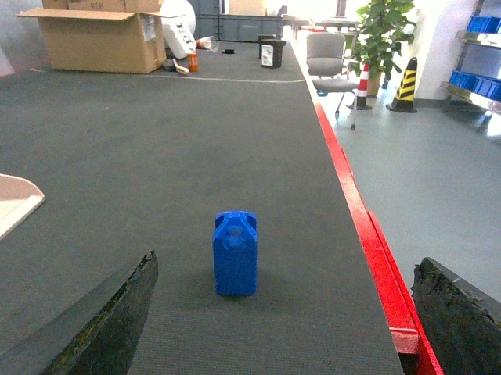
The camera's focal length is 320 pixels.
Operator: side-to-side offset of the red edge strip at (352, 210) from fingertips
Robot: right by 0.143 meters
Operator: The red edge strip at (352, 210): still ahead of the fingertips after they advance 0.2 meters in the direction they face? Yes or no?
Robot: yes
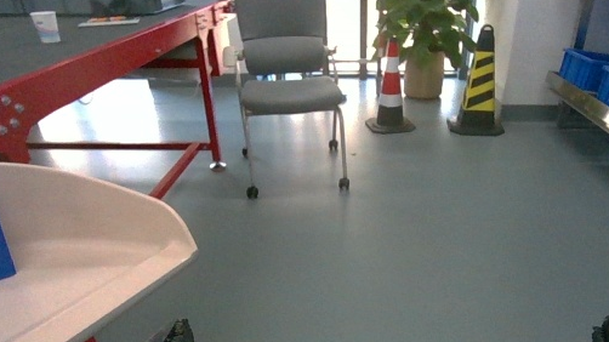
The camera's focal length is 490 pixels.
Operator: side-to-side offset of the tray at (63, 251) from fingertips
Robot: left by 0.191 meters
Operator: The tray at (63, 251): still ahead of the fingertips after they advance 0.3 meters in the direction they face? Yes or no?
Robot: no
